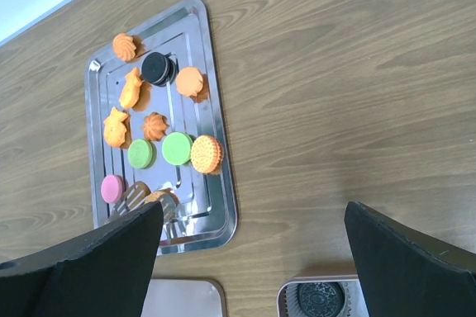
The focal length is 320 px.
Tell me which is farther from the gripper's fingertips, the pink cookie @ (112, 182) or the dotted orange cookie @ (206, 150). the pink cookie
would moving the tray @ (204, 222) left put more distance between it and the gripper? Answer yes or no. yes
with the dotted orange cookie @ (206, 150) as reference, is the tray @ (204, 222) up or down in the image down
